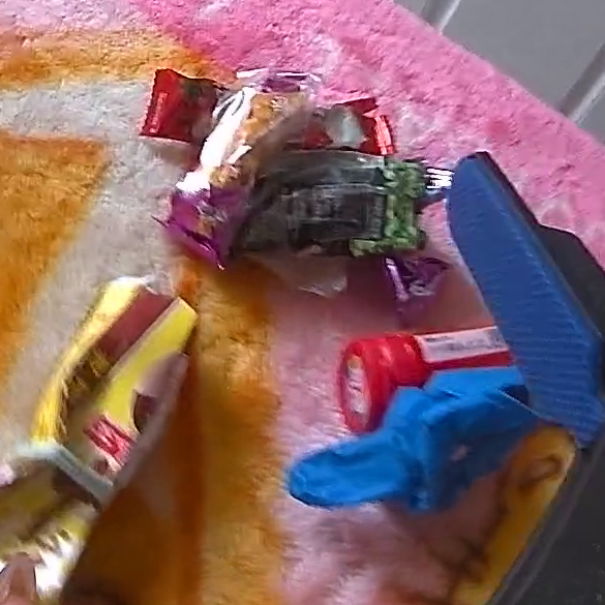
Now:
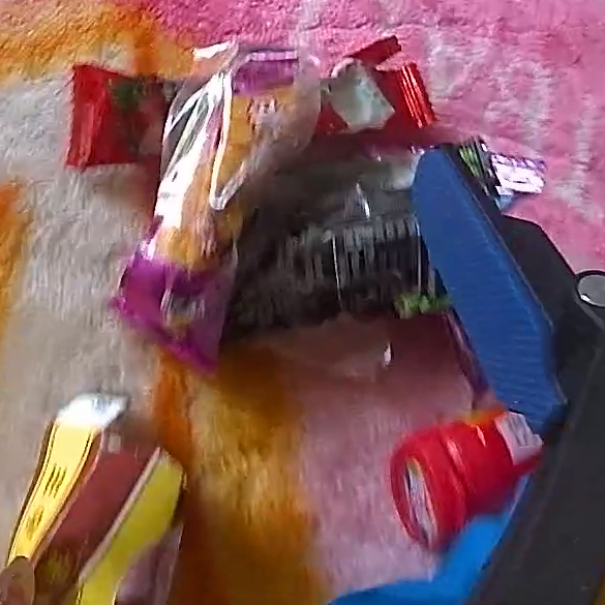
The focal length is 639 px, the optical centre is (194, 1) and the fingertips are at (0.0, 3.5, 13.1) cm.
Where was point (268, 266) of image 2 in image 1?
[268, 206]
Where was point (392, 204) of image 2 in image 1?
[354, 176]
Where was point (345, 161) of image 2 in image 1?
[328, 152]
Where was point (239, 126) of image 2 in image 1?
[263, 109]
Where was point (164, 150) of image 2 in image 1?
[210, 128]
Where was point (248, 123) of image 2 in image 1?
[269, 108]
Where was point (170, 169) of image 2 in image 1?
[212, 137]
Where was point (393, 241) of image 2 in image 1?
[353, 196]
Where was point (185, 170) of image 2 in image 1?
[224, 134]
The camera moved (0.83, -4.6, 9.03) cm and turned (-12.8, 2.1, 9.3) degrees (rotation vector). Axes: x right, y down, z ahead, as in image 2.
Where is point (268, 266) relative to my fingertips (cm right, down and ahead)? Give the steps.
Match in image 1: (268, 206)
Lens distortion: large, but it has little effect on this depth
Corrected for the turn = (268, 206) rotated by (12.8, -2.1, -9.3) degrees = (261, 45)
Disparity in y = 45 - 266 = -221 px
Pixels from centre = 45 - 1 = 44 px
Depth = (focal length * move down - pixels from centre * move ahead) / disparity = (639 * (-4.6) - 44 * 9.03) / (-221) = (-2939.4 - 397.32) / (-221) = -3336.72 / (-221) = 15.1 cm
Right of the camera: about 1.9 cm
Down from the camera: about 6.7 cm
Offset = (right, down, depth) - fingertips = (1.9, 6.7, 15.1) - (0.0, 3.5, 13.1) = (1.9, 3.2, 2.0) cm
Between the fingers? no
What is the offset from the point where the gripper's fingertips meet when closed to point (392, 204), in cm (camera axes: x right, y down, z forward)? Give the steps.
Match in image 1: (354, 176)
Lens distortion: large, but it has little effect on this depth
Corrected for the turn = (354, 176) rotated by (12.8, -2.1, -9.3) degrees = (339, 4)
Disparity in y = 4 - 204 = -200 px
Pixels from centre = 4 - 1 = 3 px
Depth = (focal length * move down - pixels from centre * move ahead) / disparity = (639 * (-4.6) - 3 * 9.03) / (-200) = (-2939.4 - 27.09) / (-200) = -2966.49 / (-200) = 14.8 cm
Right of the camera: about 4.9 cm
Down from the camera: about 5.1 cm
Offset = (right, down, depth) - fingertips = (4.9, 5.1, 14.8) - (0.0, 3.5, 13.1) = (4.9, 1.6, 1.7) cm
Between the fingers? no
